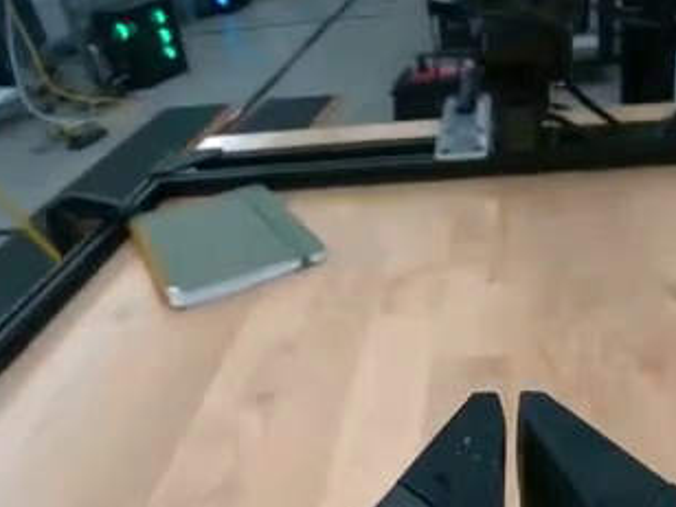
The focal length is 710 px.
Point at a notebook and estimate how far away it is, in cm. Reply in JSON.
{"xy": [220, 242], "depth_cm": 60.4}
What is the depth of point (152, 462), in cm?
40.1
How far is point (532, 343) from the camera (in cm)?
45.7
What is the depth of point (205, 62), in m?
4.857
